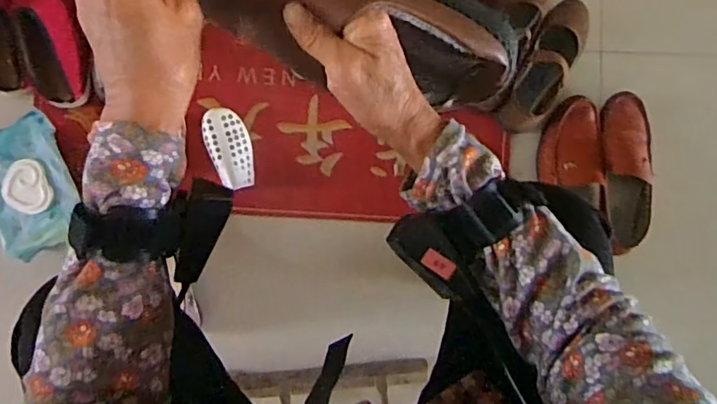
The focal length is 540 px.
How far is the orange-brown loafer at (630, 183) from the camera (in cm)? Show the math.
Edge pixels: (622, 91), (633, 248)
Actual size ≈ 26.2 cm
Size in pixels = sqrt((633 - 622)^2 + (248 - 91)^2) = 157 px
Distance from the camera = focal length * actual size / size in pixels = 540 * 26.2 / 157 = 90.1 cm
